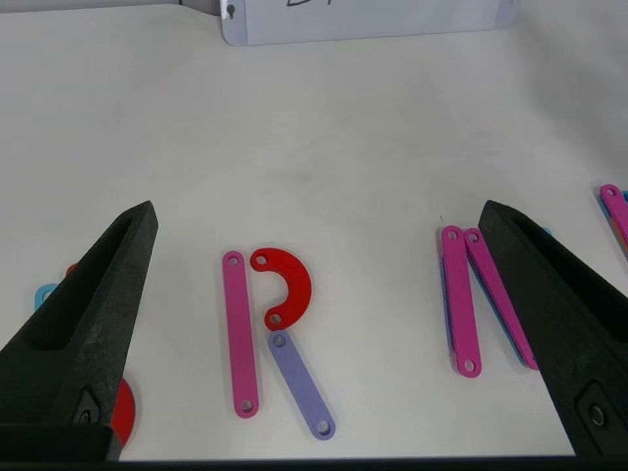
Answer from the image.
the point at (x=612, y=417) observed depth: 8 cm
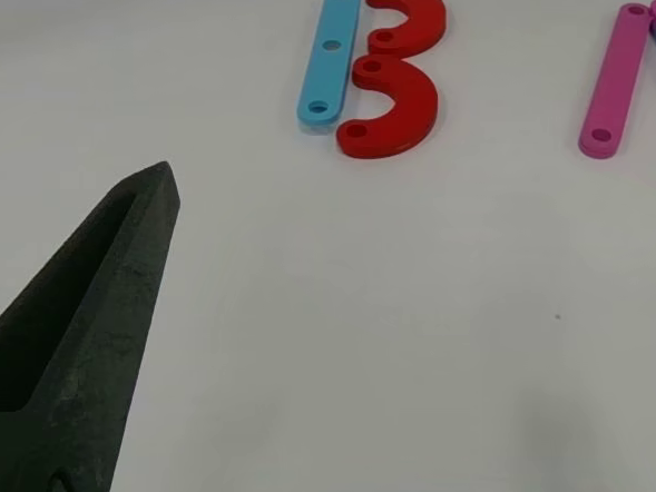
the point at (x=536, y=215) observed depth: 29 cm
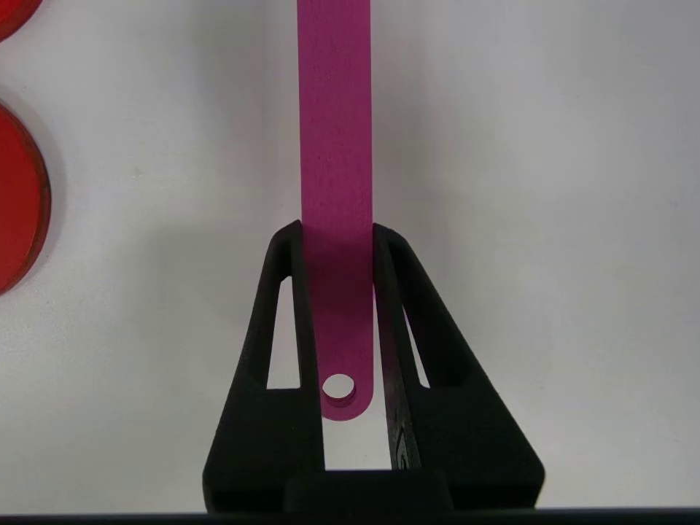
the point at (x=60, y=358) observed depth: 14 cm
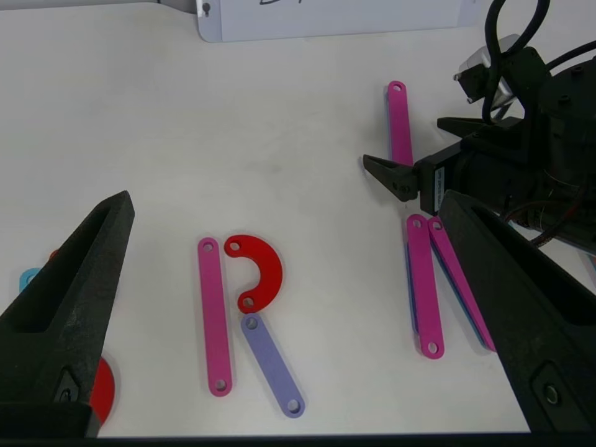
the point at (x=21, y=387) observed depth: 6 cm
